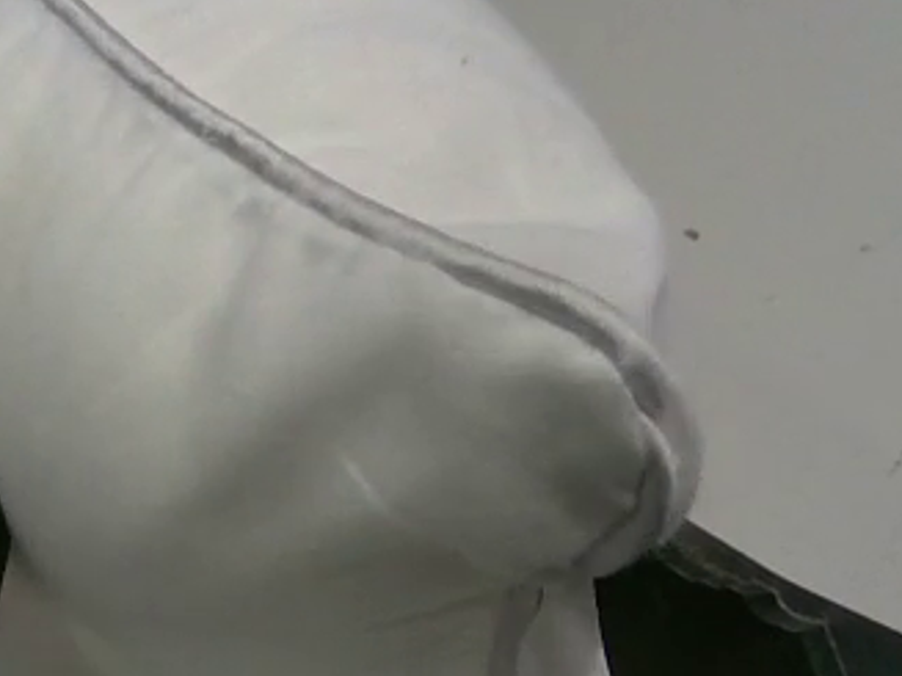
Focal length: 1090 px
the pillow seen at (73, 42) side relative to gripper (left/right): Left.
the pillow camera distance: 14.6 cm.
